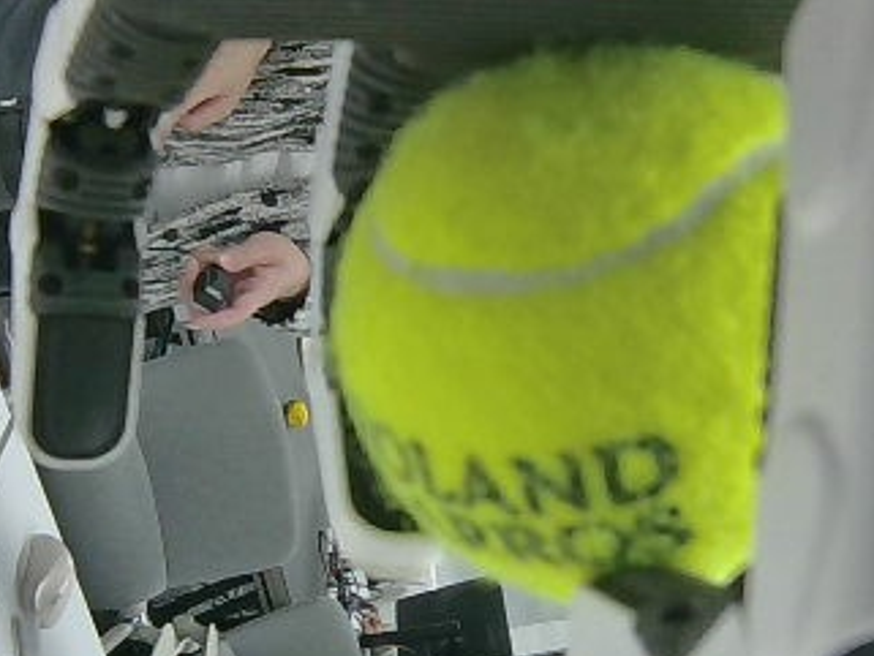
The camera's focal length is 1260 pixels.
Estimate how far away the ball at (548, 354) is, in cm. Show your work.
True size ≈ 5.0 cm
Endpoints: (529, 588), (574, 54)
Size in the image = √((574 - 529)² + (588 - 54)²) = 536 px
Distance from the camera = focal length × true size / size in the image = 1260 × 5.0 / 536 = 11.8 cm
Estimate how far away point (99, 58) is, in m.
0.157
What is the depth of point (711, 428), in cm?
11.0
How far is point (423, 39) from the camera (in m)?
0.108
